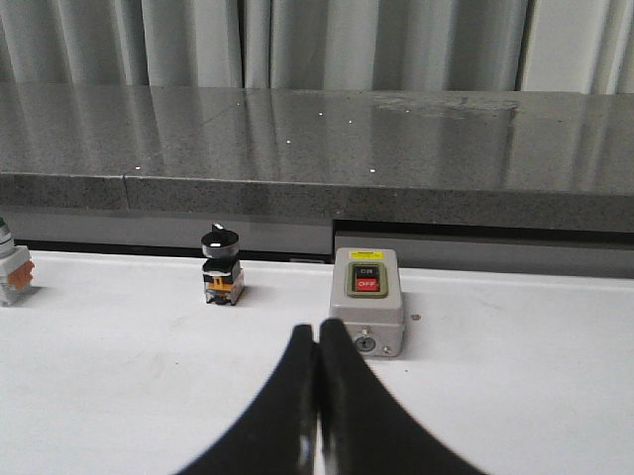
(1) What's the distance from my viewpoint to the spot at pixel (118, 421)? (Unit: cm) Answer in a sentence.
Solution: The distance between the lens and the spot at pixel (118, 421) is 33.9 centimeters.
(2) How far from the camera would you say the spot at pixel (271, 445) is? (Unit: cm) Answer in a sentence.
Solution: The spot at pixel (271, 445) sits 6.6 centimeters from the camera.
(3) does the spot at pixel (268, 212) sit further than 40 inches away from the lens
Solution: No
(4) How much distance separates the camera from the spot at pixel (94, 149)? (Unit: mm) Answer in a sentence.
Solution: The range from the camera to the spot at pixel (94, 149) is 608 millimeters.
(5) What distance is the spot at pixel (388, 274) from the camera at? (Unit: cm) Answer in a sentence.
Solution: The camera is separated from the spot at pixel (388, 274) by 41.6 centimeters.
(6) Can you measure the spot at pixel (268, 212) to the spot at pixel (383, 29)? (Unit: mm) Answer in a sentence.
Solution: The distance of the spot at pixel (268, 212) from the spot at pixel (383, 29) is about 683 millimeters.
